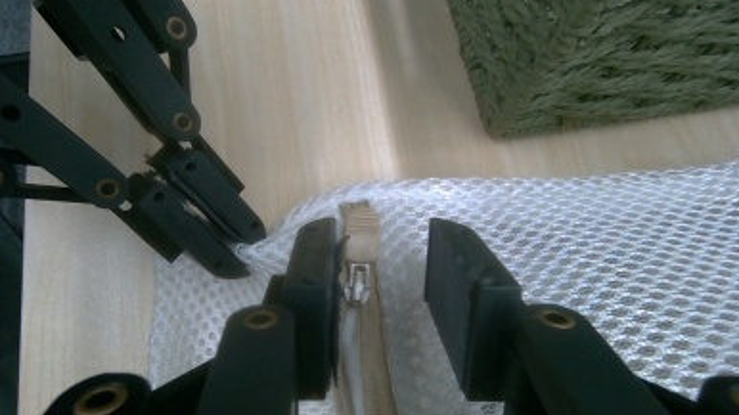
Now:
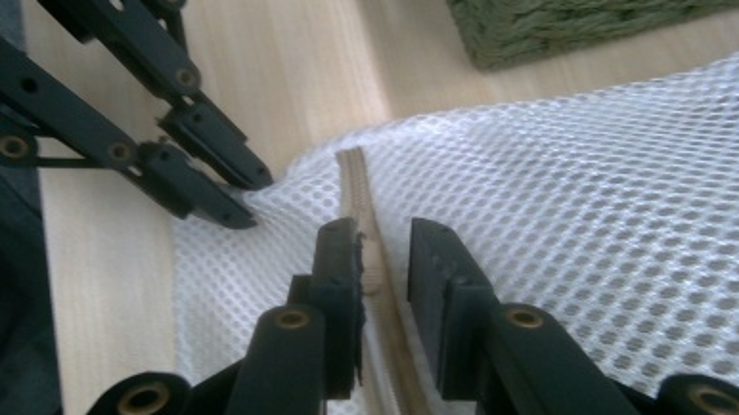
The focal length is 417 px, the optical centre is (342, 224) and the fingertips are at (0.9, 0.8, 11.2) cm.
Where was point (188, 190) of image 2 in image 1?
[179, 234]
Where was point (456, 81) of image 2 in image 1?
[468, 145]
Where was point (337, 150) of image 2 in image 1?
[342, 201]
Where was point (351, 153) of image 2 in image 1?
[356, 206]
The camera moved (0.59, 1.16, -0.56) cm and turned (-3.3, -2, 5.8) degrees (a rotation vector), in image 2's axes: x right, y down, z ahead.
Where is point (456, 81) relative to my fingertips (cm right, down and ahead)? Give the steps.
Same point in image 1: (468, 145)
Lens distortion: small
Corrected for the turn = (468, 145) rotated by (3.3, 2, -5.8) degrees = (476, 105)
Disparity in y = 105 − 81 = 24 px
Pixels from centre = 105 − 224 = -119 px
Depth = (focal length × move down − pixels from centre × move ahead) / disparity = (417 × 1.16 − (-119) × (-0.56)) / 24 = (483.72 − 66.64) / 24 = 417.08 / 24 = 17.4 cm
Right of the camera = (x − centre x) × depth / focal length = (456 − 342) × 17.4 / 417 = 4.8 cm
Down from the camera = (y − centre y) × depth / focal length = (81 − 224) × 17.4 / 417 = -6.0 cm
Offset = (right, down, depth) − fingertips = (4.8, -6.0, 17.4) − (0.9, 0.8, 11.2) = (3.9, -6.8, 6.2) cm
Is that point where the fingertips would close? no
